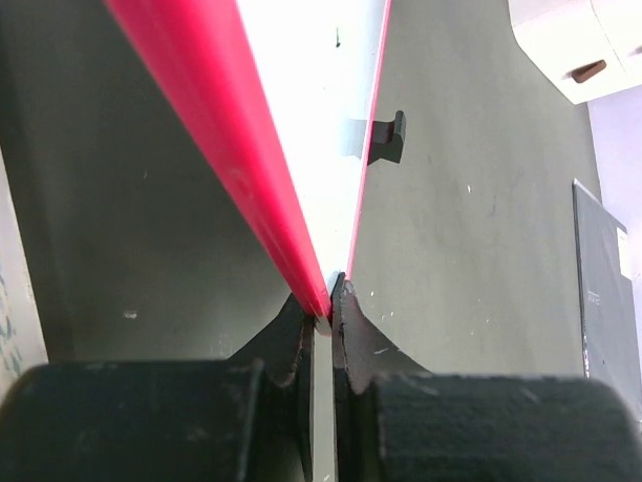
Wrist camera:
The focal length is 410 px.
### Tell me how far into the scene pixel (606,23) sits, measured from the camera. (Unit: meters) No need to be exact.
Around 0.44 m

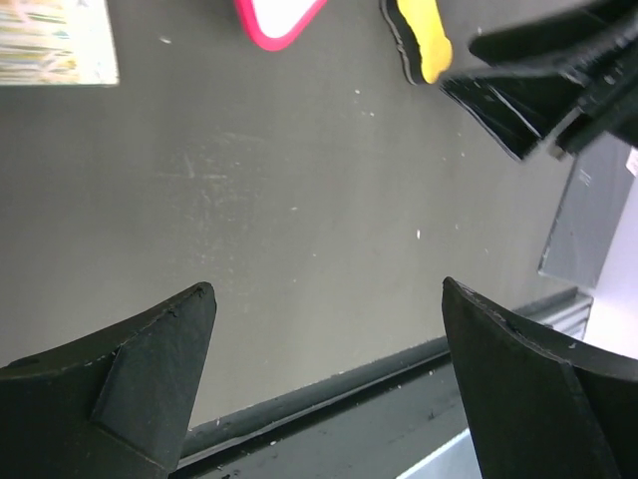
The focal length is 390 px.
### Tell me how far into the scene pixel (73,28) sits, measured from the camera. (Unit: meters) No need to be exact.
Around 0.14 m

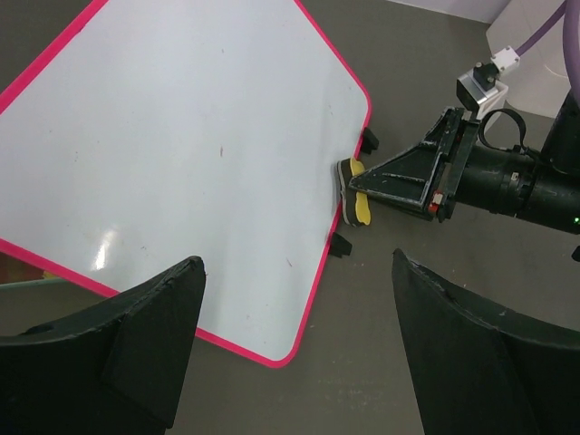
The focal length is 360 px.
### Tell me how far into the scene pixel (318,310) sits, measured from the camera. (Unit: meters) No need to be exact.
Around 0.37 m

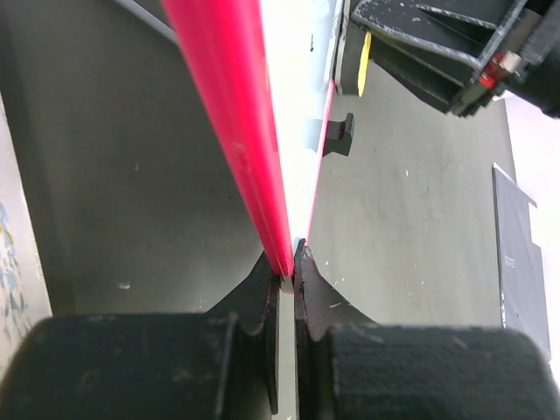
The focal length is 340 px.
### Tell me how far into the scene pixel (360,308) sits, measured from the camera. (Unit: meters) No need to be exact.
Around 0.25 m

